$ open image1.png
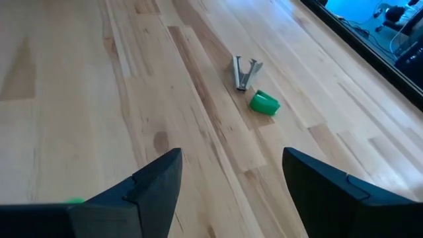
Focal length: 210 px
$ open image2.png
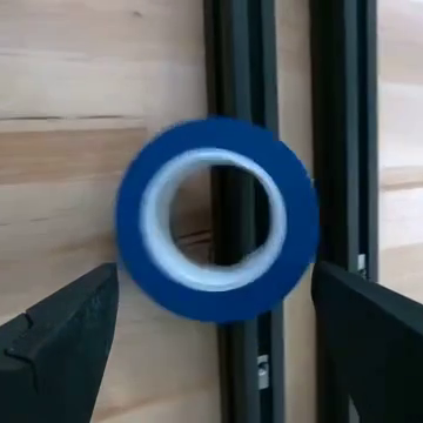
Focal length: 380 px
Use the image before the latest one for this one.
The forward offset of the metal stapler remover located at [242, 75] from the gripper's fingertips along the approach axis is 22.5 cm.
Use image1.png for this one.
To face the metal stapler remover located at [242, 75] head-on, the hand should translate 2.7 cm right and 0.5 cm up.
